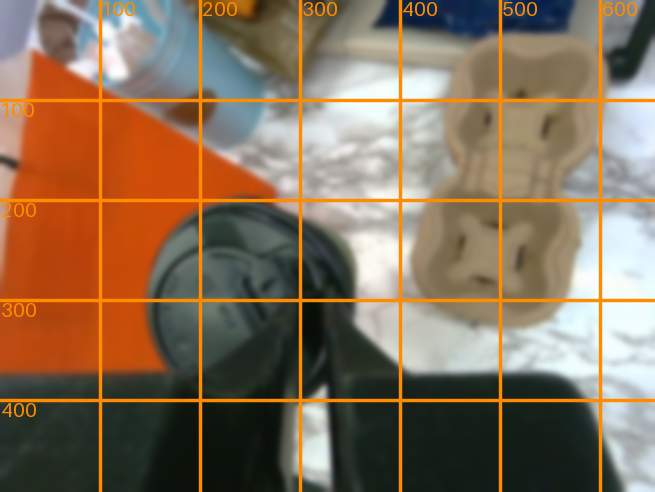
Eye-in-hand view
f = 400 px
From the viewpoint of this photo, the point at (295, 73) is 39.5 centimetres away.
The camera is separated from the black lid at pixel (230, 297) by 15.7 centimetres.
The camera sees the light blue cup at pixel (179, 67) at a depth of 34.6 centimetres.
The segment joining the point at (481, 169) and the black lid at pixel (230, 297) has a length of 21.7 centimetres.
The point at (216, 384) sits 6.9 centimetres from the camera.
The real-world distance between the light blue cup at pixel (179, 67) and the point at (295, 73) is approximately 10.9 centimetres.
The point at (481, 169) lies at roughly 29.4 centimetres from the camera.
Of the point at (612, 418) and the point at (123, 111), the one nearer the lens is the point at (123, 111).
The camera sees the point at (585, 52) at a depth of 28.1 centimetres.
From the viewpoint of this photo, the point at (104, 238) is 24.0 centimetres away.
